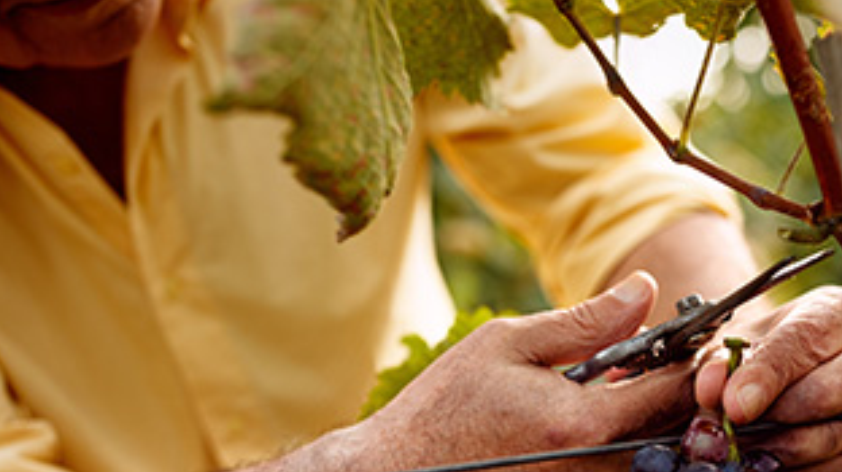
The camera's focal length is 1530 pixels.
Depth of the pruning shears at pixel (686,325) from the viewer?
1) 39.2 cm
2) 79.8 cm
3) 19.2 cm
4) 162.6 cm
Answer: 2)
